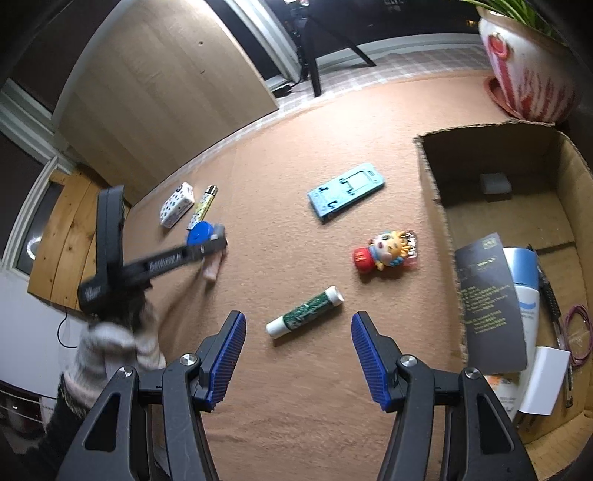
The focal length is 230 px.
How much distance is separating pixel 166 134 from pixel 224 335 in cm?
52.0

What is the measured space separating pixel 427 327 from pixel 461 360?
6.6cm

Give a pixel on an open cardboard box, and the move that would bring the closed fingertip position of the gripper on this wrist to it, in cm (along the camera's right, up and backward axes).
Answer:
(430, 178), offset (8.3, 8.7, 0.7)

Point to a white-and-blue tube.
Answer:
(524, 281)

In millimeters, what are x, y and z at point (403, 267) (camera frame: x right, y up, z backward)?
(88, -9, -175)

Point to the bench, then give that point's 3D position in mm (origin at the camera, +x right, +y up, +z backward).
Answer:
(296, 388), at (-1, -115, -177)

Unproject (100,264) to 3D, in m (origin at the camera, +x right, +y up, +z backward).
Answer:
(-0.170, -0.007, -0.143)

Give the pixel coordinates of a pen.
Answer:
(548, 292)

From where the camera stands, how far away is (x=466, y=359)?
0.267 feet

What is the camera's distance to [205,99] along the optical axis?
1.145ft

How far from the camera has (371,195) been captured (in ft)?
0.702

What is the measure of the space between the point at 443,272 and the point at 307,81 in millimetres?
460

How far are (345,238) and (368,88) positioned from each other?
10.94 inches

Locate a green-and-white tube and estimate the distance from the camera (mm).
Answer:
(305, 312), 185 mm

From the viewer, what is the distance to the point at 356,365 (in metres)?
0.164

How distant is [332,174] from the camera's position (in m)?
0.247

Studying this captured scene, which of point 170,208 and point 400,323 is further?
point 170,208

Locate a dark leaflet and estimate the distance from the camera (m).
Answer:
(489, 303), 0.109 m

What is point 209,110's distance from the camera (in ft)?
1.216

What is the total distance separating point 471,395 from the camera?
49 millimetres

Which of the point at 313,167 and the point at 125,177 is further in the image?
the point at 125,177

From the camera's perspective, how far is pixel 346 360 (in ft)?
0.554
